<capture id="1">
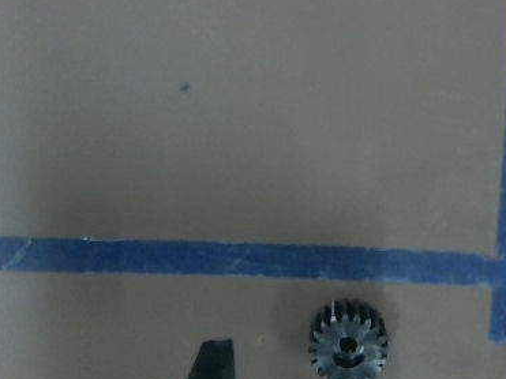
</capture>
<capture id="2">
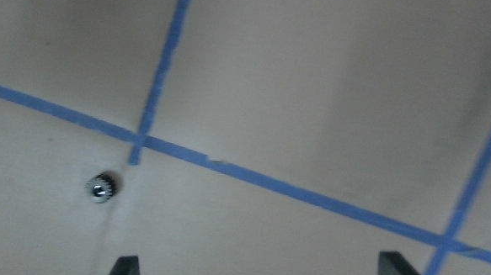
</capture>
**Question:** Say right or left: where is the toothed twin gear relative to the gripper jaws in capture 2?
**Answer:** left

